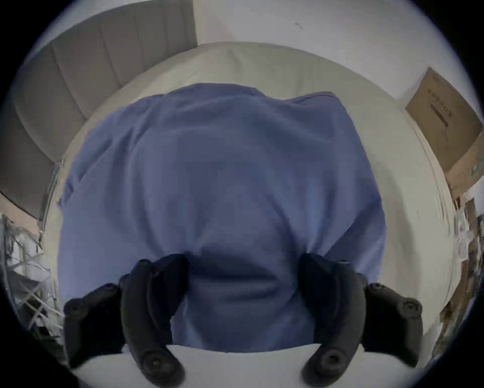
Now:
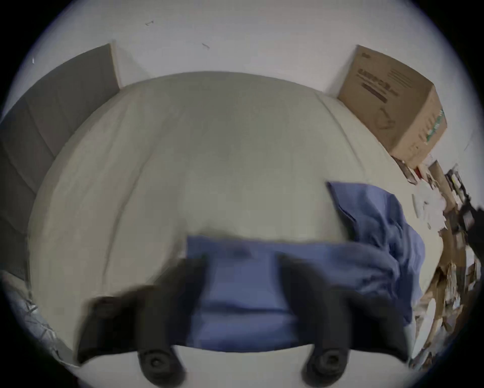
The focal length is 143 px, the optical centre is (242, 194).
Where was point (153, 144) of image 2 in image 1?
[305, 83]
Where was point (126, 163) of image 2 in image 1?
[280, 86]
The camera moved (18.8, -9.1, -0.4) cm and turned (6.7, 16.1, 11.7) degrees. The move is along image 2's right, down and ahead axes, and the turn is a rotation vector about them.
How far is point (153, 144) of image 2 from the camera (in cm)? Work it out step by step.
In image 1: (305, 83)
Lens distortion: too large to triangulate
Estimated depth ≈ 23.5 cm
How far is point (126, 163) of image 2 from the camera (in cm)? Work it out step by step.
In image 1: (280, 86)
Lens distortion: too large to triangulate
Estimated depth ≈ 20.6 cm
